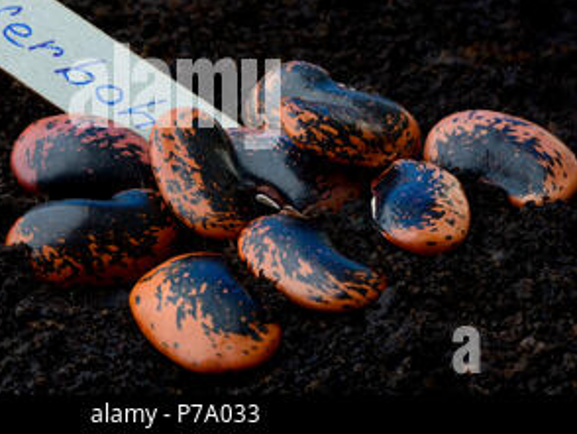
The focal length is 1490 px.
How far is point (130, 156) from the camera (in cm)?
20.3
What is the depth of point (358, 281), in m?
0.186
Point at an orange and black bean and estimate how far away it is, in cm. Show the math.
Position in the image: (334, 116)
Opposite edges: (256, 89), (419, 148)
Apparent span = √((419 − 256)² + (148 − 89)²) = 173 px
True span ≈ 2.3 cm
Depth = focal length × true span / apparent span = 1490 × 2.3 / 173 = 19.8 cm
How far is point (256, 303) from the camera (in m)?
0.186
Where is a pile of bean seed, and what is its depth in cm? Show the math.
Position in the image: (262, 203)
Opposite edges: (6, 242), (576, 160)
Apparent span = √((576 − 6)² + (242 − 160)²) = 576 px
True span ≈ 7.5 cm
Depth = focal length × true span / apparent span = 1490 × 7.5 / 576 = 19.4 cm
